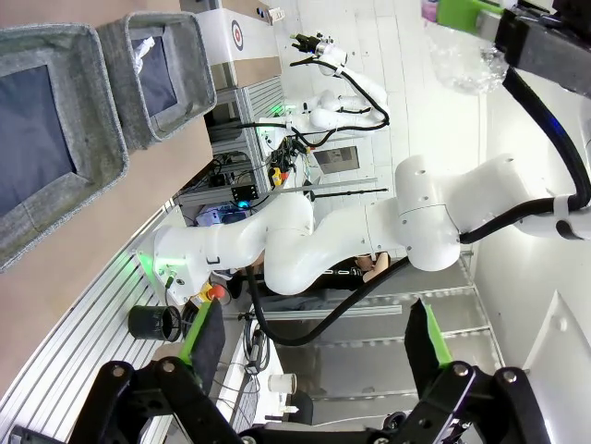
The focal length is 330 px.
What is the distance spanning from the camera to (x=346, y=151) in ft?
8.08

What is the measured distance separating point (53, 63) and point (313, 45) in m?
1.58

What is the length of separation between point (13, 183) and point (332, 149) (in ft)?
7.63

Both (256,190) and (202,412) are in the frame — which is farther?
(256,190)

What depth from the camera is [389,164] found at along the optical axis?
10.833ft

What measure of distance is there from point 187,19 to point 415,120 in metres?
2.91

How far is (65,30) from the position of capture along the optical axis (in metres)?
0.28

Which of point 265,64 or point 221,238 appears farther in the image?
point 265,64

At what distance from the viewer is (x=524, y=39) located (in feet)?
0.39

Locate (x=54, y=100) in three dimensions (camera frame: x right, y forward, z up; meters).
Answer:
(-0.328, 0.344, 0.169)

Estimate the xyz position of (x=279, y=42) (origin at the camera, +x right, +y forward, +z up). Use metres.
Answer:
(-0.179, 2.782, 1.695)

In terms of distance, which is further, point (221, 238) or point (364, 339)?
point (364, 339)

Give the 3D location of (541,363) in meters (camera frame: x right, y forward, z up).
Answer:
(1.981, 2.056, -1.125)

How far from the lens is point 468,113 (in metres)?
2.93

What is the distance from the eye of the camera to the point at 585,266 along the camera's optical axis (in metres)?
1.52

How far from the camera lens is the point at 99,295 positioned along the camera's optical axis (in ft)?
1.93

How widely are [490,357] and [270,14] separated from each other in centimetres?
366.0

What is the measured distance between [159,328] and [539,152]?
8.400 feet

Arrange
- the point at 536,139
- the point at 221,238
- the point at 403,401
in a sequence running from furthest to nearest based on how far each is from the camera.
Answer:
the point at 403,401
the point at 536,139
the point at 221,238

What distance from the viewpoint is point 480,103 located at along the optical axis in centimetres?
282.6

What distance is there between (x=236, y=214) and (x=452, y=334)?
8.189ft

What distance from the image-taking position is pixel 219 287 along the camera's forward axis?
92.8 centimetres

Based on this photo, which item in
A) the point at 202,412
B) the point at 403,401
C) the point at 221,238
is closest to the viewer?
the point at 202,412
